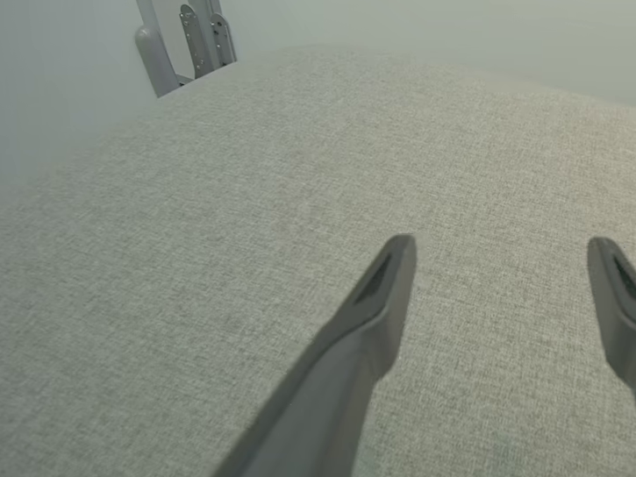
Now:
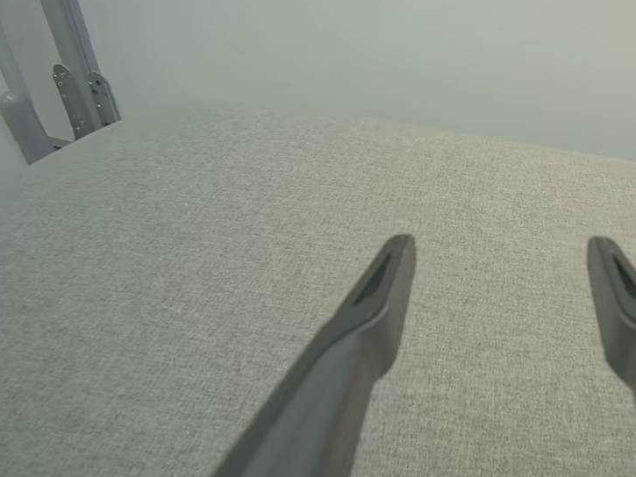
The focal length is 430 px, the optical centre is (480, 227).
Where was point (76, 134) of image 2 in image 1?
[196, 73]
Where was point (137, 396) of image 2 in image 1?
[284, 307]
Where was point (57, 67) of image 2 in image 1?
[184, 7]
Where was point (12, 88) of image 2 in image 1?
[147, 23]
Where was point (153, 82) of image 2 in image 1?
[267, 27]
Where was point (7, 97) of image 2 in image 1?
[142, 31]
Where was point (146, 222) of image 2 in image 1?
[284, 149]
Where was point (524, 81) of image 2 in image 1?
[635, 45]
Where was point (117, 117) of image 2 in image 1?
[233, 58]
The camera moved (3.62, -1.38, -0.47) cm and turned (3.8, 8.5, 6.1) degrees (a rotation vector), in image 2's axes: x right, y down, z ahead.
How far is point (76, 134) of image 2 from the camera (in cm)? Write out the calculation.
Match in image 1: (196, 73)
Lens distortion: too large to triangulate
Estimated depth ≈ 74.4 cm
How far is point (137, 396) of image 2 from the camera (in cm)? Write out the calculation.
Match in image 1: (284, 307)
Lens distortion: too large to triangulate
Estimated depth ≈ 17.3 cm
